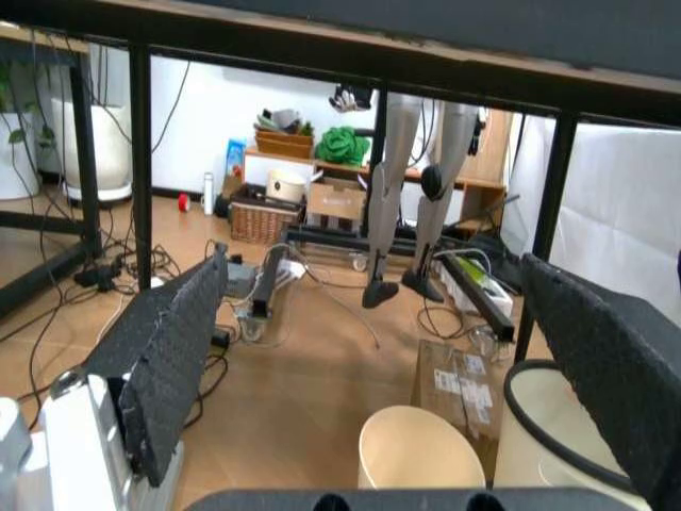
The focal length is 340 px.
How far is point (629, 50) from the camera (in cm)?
22.0
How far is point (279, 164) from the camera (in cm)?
229.4
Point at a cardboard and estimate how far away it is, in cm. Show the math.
Location: (334, 197)
Edges: (310, 194), (362, 201)
Apparent size = sqrt((362 - 310)^2 + (201 - 194)^2) = 52 px
True size: about 32.6 cm
Distance from the camera = focal length * true size / apparent size = 340 * 32.6 / 52 = 213.2 cm
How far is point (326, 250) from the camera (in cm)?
220.6
